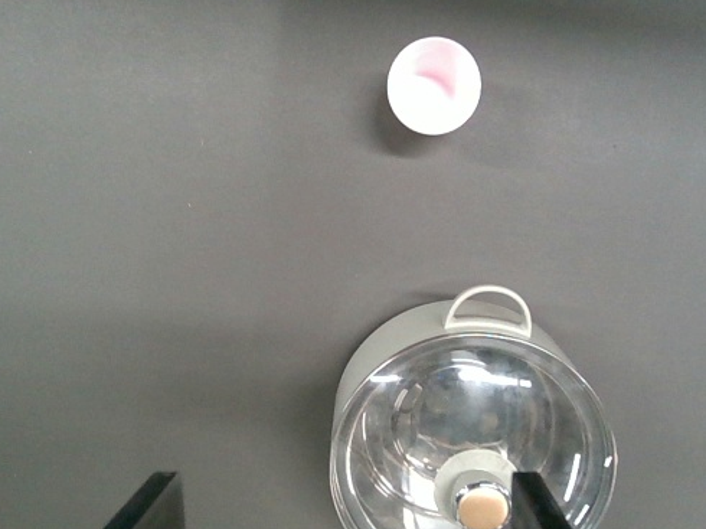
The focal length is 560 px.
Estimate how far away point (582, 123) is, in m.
0.540
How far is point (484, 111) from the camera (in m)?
0.539
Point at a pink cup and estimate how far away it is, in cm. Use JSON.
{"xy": [432, 85], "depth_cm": 52.9}
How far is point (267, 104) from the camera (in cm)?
53.7
